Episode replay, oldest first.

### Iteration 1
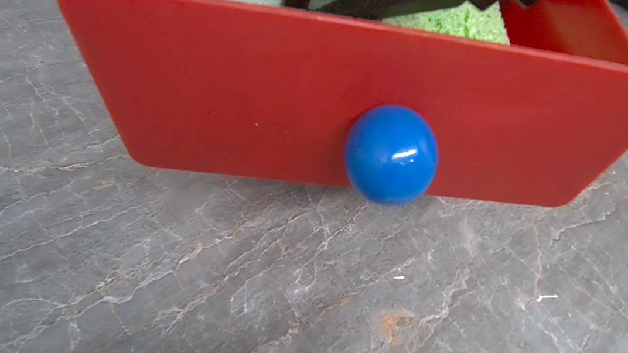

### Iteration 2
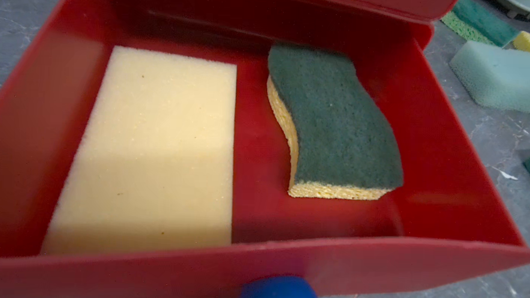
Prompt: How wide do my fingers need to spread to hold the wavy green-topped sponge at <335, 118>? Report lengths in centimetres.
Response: 7.0 centimeters

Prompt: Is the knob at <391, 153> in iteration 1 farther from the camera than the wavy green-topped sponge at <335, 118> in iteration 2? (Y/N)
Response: N

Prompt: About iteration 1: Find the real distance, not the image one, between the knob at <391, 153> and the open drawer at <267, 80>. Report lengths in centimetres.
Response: 4.2 centimeters

